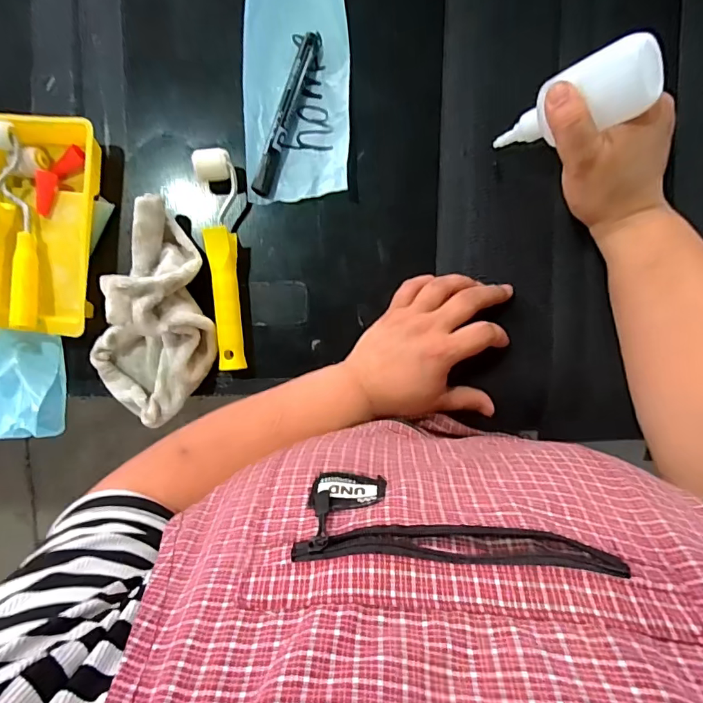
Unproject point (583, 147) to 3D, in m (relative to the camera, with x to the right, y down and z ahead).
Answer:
(0.163, -0.142, 0.362)

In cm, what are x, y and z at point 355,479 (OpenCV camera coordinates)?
(0.1, 6.8, 23.6)

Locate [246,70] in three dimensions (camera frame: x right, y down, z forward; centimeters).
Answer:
(-10.0, -25.5, 45.0)

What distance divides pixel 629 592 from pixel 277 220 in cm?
39.6

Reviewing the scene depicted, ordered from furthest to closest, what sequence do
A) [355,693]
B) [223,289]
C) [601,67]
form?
[223,289] → [601,67] → [355,693]

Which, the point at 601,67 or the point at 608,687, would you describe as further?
the point at 601,67

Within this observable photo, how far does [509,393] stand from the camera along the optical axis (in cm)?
44.1

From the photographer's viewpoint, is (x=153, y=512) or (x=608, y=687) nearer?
(x=608, y=687)

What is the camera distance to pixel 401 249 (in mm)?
455

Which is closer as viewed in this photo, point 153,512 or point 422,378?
point 153,512

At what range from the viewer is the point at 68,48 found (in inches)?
18.49

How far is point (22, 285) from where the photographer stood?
16.90 inches

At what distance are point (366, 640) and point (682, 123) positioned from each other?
1.570ft

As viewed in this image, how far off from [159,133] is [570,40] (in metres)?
0.377

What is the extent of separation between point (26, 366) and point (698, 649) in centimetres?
55.4

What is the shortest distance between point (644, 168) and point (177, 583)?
39.8 cm

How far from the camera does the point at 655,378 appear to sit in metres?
0.351

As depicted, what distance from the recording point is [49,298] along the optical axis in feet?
1.463

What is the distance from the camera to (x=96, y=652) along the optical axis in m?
0.157

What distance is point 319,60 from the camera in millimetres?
460

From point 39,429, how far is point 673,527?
20.55 inches

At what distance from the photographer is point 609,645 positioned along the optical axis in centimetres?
15.8

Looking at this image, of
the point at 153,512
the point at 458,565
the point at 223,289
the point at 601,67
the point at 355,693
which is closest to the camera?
the point at 355,693
